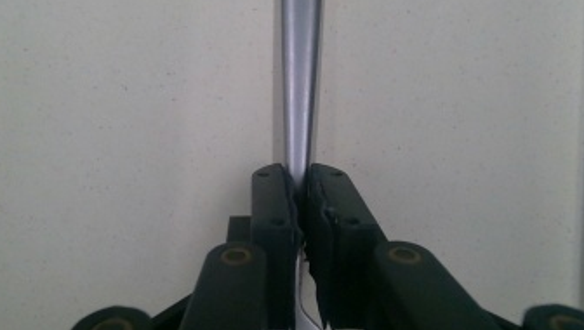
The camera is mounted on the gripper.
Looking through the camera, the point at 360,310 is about 0.076 m away.
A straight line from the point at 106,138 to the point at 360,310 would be 0.086 m long.
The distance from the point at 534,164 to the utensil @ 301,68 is 0.079 m.
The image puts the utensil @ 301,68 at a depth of 0.108 m.
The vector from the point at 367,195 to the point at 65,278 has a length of 0.095 m.
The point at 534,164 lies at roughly 0.123 m from the camera.
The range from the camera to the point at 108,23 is 0.112 m.
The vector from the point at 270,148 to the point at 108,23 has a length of 0.063 m.
